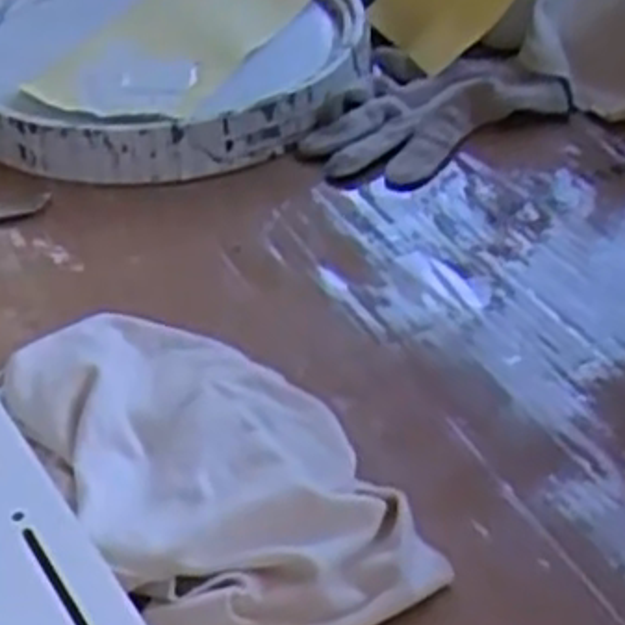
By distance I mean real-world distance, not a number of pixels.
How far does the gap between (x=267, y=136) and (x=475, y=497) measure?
0.306 metres

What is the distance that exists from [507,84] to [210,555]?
1.353 ft

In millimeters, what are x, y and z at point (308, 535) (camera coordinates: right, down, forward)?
(-1, 87, 457)

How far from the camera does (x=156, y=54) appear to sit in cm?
82.5

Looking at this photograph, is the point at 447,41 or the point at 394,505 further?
the point at 447,41

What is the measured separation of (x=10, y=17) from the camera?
878mm

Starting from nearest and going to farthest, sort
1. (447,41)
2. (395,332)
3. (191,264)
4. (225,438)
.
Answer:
(225,438)
(395,332)
(191,264)
(447,41)

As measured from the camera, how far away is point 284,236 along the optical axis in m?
0.682

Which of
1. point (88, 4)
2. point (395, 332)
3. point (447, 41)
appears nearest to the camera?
point (395, 332)

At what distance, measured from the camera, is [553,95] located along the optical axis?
2.415 ft

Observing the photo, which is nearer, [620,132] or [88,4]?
[620,132]

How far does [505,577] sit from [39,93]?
466mm

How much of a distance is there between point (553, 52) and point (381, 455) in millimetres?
324

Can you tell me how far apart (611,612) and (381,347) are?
19.0 cm

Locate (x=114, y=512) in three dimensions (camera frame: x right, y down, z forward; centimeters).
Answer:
(-8.2, 8.3, 48.3)

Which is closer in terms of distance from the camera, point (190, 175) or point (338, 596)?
point (338, 596)

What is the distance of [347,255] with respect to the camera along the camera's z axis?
26.23 inches

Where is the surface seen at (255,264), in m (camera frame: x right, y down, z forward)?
(-0.033, -0.027, 0.666)

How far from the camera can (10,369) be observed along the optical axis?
57.3cm

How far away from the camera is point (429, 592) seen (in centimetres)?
46.7

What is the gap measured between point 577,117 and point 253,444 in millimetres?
344

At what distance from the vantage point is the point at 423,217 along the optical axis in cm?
67.0

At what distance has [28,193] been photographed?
2.413 feet
